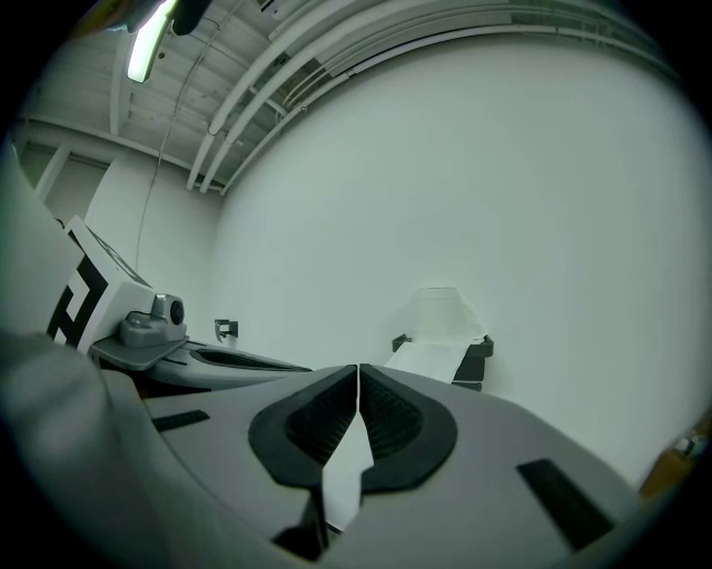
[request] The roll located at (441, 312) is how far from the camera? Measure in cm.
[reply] 32 cm.
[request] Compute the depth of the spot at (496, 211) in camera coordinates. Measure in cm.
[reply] 28 cm.
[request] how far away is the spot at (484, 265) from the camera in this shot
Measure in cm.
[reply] 29 cm.
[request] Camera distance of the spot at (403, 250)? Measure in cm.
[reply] 39 cm.
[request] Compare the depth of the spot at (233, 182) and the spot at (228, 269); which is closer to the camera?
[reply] The spot at (228, 269).
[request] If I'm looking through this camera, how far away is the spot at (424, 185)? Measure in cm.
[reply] 38 cm.
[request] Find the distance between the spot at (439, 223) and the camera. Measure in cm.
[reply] 35 cm.
